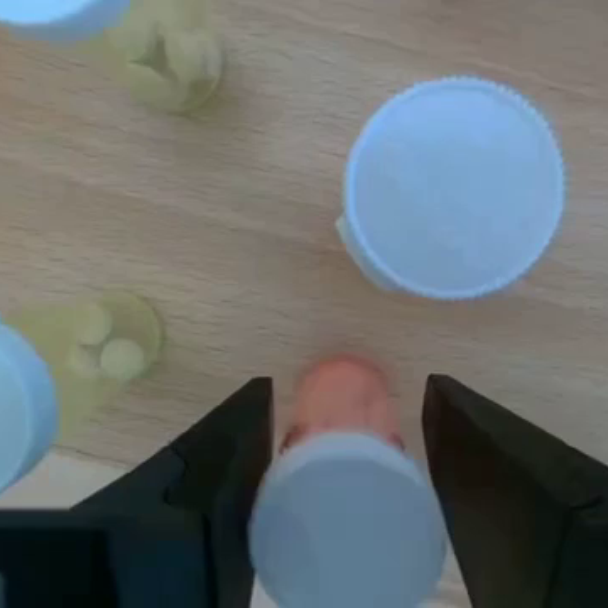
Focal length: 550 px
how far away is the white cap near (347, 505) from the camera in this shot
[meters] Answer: 0.073 m
